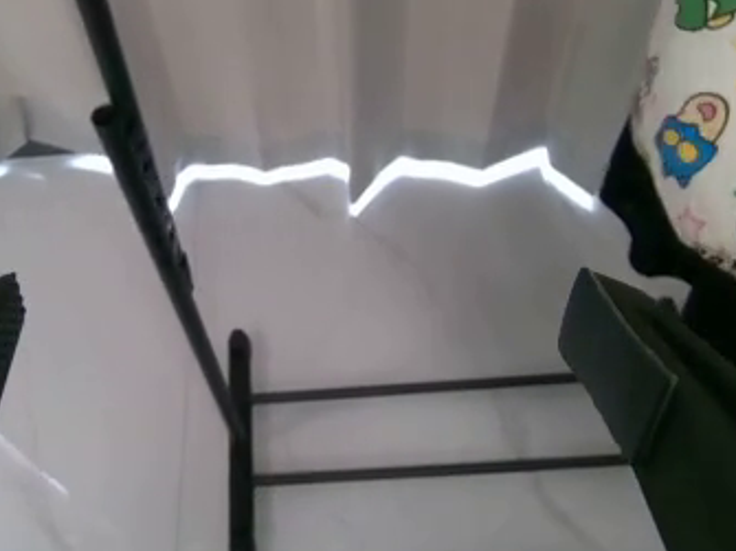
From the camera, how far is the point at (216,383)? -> Roughly 95.5 cm.
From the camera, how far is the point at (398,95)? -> Roughly 146.0 cm.
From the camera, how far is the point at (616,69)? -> Roughly 140.2 cm.
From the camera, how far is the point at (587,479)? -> Roughly 118.0 cm.
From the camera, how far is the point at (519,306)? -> Roughly 134.2 cm.
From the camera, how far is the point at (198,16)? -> Roughly 121.5 cm.
